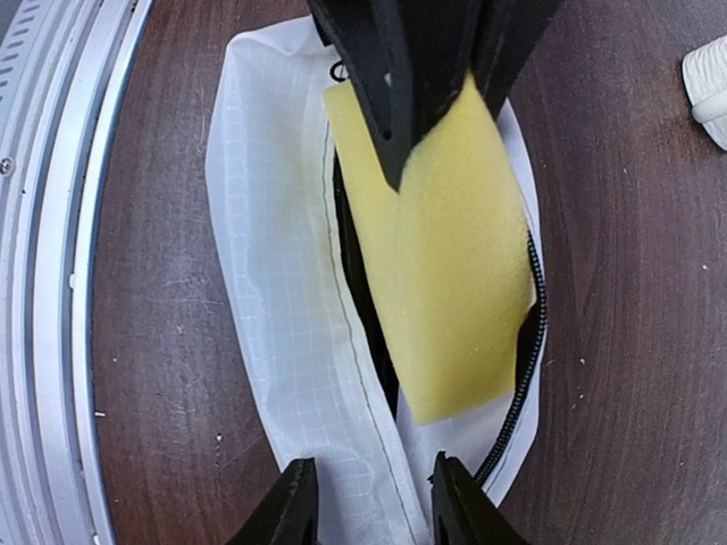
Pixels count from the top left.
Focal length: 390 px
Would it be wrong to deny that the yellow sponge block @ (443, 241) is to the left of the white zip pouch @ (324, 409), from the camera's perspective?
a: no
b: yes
a
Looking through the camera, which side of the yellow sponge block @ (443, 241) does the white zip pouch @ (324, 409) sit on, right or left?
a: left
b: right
a
